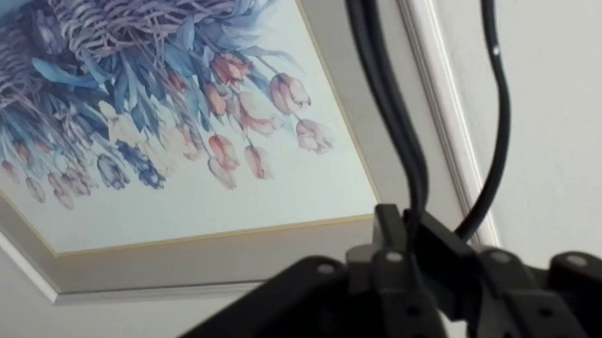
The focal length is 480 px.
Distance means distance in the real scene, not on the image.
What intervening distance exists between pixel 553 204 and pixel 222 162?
0.39 meters

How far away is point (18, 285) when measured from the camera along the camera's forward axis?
103.4cm

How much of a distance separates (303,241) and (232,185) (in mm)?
122

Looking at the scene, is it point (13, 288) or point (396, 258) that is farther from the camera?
point (13, 288)

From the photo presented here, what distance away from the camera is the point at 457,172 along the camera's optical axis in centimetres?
49.9

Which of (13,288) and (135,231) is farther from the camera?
(13,288)

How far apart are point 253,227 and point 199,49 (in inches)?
10.02

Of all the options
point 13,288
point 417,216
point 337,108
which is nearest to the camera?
point 417,216

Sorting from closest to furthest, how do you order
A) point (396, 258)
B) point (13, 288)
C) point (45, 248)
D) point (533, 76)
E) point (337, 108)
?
point (396, 258)
point (533, 76)
point (337, 108)
point (45, 248)
point (13, 288)

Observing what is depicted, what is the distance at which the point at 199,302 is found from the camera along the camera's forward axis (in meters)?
0.83

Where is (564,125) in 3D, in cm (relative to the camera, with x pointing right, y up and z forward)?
(25.2, 4.1, 45.7)

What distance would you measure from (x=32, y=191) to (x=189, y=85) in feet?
1.33

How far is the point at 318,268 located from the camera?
0.386 feet

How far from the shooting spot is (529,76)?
44.2 centimetres

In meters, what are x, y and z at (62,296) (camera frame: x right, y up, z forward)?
(-0.470, -0.253, 0.965)

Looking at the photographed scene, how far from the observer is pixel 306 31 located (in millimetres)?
481

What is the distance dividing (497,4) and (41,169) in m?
0.67

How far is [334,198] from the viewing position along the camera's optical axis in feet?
1.94

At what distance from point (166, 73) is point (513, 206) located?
0.42 m

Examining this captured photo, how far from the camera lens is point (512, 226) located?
1.768 ft

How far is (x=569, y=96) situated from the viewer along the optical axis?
1.444ft

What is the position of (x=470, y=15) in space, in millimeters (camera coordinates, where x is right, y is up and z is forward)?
(149, 136, 428)

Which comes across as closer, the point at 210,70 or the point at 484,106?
the point at 484,106
